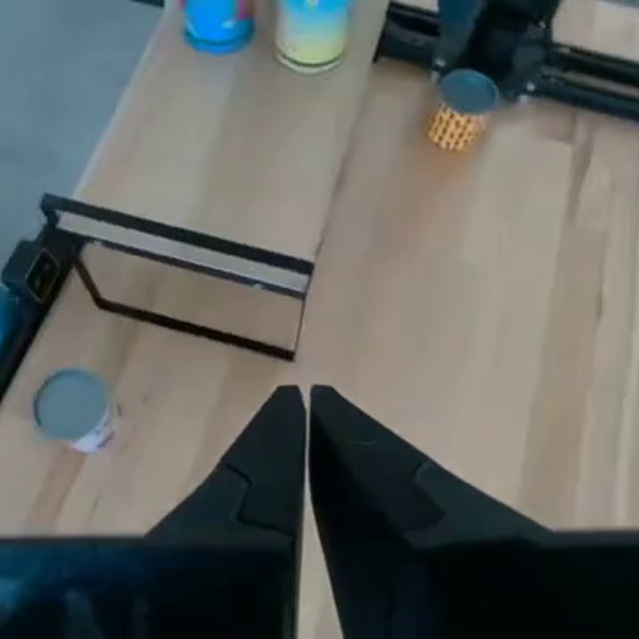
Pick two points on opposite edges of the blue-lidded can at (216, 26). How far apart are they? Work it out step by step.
True span ≈ 5.9 cm
Endpoints: (185, 26), (252, 26)
Apparent span = 252 − 185 = 67 px
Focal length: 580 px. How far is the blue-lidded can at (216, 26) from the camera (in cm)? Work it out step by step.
Depth = focal length × true span ÷ apparent span = 580 × 5.9 ÷ 67 = 51.1 cm
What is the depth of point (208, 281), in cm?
59.4
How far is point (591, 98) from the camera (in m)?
0.676
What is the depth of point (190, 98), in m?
0.498
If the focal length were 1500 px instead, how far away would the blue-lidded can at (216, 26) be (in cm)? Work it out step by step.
Depth = focal length × true span ÷ apparent span = 1500 × 5.9 ÷ 67 = 132.1 cm
